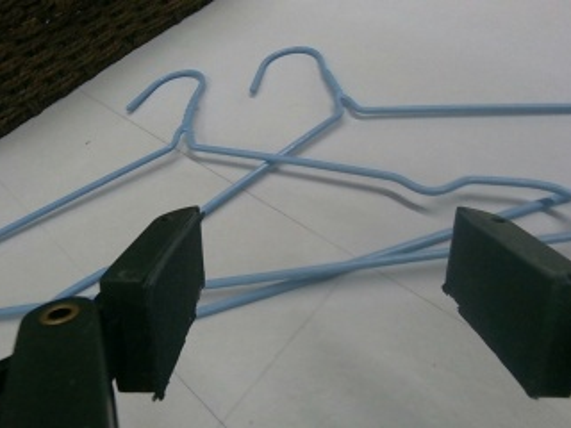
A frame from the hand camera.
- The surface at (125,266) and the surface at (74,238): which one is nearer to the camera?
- The surface at (125,266), by the look of it.
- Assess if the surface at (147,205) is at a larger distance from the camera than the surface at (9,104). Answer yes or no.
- No
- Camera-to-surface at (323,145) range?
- About 238 mm from the camera.
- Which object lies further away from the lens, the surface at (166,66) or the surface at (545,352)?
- That's the surface at (166,66).
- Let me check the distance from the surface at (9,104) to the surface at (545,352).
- Estimated: 358 mm.
